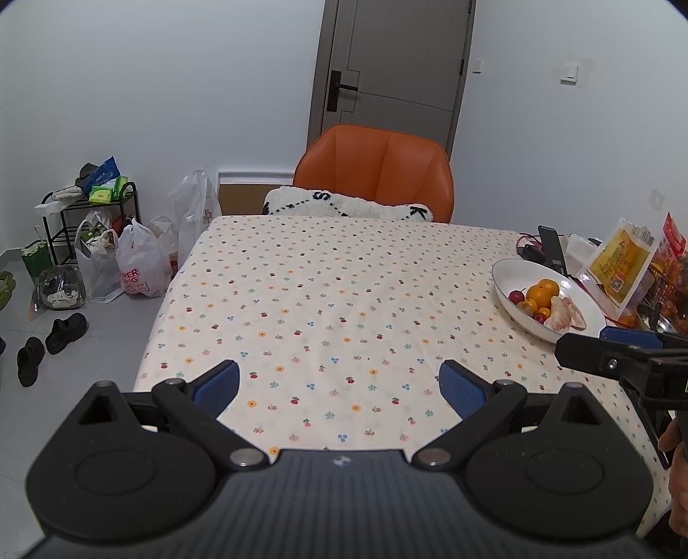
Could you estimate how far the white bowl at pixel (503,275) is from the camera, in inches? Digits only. 17.9
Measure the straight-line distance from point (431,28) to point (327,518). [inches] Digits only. 81.6
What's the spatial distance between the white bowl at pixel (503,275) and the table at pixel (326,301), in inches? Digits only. 11.0
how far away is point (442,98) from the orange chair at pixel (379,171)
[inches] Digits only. 44.3
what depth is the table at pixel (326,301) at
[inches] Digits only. 15.4
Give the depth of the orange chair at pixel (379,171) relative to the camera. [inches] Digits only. 37.2
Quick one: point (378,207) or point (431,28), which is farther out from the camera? point (431,28)
